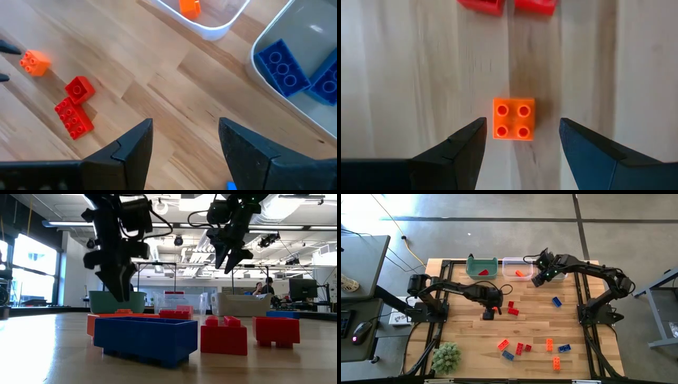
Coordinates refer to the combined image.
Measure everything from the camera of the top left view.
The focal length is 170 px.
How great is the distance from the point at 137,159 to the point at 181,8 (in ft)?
0.65

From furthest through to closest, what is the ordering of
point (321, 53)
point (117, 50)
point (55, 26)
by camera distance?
1. point (55, 26)
2. point (117, 50)
3. point (321, 53)

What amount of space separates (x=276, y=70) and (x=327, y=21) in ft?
0.29

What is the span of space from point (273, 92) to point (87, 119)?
280 mm

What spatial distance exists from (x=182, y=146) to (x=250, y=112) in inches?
4.32

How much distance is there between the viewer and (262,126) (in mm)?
235

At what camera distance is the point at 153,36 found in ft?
0.85

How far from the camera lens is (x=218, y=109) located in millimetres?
245

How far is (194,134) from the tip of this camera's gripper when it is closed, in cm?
15.2

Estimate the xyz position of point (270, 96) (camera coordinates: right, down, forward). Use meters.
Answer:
(0.134, 0.002, 0.231)

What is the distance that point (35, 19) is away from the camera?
0.30m

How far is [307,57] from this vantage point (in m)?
0.22

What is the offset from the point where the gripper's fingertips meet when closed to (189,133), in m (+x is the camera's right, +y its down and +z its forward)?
(0.016, 0.037, 0.146)

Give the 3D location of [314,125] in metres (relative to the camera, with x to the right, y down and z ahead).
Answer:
(0.187, 0.039, 0.221)

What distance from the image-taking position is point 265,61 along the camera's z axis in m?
0.21

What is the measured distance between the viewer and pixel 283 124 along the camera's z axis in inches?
9.02

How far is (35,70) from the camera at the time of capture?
287 millimetres

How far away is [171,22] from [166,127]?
6.23 inches

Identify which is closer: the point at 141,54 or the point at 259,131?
the point at 259,131

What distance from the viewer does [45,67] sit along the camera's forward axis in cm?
29.9

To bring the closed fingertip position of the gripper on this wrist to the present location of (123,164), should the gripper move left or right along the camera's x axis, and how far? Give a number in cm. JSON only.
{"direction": "left", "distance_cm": 2.7}

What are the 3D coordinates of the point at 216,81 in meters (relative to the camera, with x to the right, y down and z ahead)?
(0.063, -0.021, 0.244)

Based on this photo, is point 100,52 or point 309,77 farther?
point 100,52

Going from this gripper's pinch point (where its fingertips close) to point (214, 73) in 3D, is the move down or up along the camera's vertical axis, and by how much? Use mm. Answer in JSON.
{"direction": "up", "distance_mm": 51}

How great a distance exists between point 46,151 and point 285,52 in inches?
16.22

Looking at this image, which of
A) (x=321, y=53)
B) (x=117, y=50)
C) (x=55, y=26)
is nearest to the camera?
(x=321, y=53)

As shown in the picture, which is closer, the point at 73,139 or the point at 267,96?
the point at 267,96
